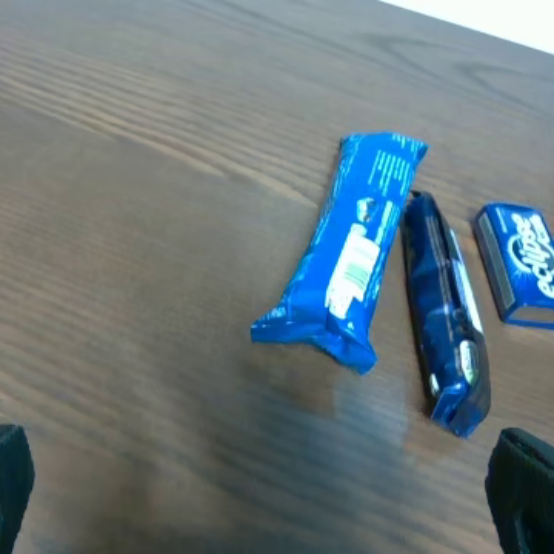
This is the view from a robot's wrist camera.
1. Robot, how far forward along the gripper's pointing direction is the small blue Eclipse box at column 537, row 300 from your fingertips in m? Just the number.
0.162
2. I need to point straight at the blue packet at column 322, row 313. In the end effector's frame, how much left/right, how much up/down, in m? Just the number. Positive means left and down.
(-0.029, 0.037)
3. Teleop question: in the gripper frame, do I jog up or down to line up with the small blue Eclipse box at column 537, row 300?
down
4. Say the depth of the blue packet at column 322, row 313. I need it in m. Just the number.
0.217
